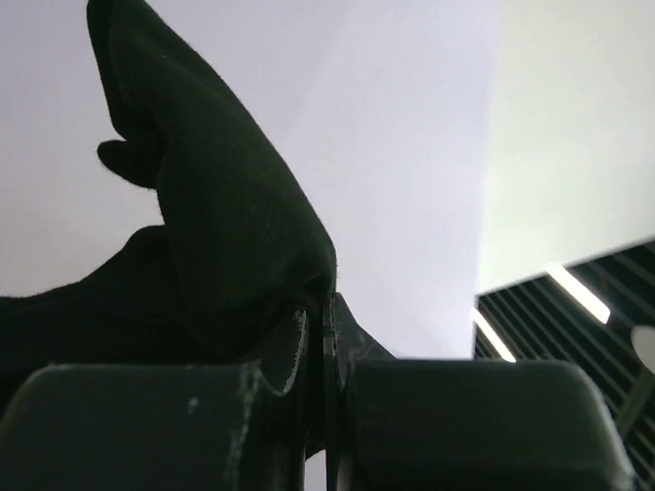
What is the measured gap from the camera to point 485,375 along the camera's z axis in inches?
1.31

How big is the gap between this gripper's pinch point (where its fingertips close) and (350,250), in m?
0.607

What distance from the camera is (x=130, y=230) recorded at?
628 millimetres

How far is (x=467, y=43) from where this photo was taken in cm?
58.7

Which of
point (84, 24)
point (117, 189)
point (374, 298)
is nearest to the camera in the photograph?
point (84, 24)

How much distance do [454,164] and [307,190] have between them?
0.862 feet

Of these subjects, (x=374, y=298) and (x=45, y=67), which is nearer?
(x=45, y=67)

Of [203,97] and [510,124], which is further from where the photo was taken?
[510,124]

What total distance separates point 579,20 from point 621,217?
0.517 meters

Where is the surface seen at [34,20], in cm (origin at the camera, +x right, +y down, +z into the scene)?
(-33.5, -25.8, 45.3)

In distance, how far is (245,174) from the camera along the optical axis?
136 millimetres

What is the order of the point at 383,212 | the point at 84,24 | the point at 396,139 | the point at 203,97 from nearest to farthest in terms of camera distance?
the point at 203,97 < the point at 84,24 < the point at 396,139 < the point at 383,212

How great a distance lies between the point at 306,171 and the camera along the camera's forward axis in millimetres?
641

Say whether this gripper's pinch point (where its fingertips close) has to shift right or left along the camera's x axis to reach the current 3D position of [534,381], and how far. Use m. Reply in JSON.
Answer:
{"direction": "right", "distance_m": 0.020}

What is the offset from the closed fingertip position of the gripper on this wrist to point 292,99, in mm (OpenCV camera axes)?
(-48, -229, 422)

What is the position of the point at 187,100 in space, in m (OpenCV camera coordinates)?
(-0.047, -0.049, 0.133)

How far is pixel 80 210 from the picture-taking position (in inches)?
23.24

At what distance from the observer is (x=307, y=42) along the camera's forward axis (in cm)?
53.3

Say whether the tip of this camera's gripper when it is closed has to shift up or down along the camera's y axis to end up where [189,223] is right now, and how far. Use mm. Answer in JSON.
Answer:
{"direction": "up", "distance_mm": 26}

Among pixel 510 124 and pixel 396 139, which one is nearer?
pixel 396 139

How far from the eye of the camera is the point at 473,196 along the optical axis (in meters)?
0.750

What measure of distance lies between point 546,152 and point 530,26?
25.1cm

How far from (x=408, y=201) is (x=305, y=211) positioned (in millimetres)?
600

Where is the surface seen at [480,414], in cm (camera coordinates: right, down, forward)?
(1.2, 1.3, 3.1)

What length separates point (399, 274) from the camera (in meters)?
0.820

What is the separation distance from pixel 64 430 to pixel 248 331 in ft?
0.370

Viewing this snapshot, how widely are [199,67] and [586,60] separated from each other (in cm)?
78.1
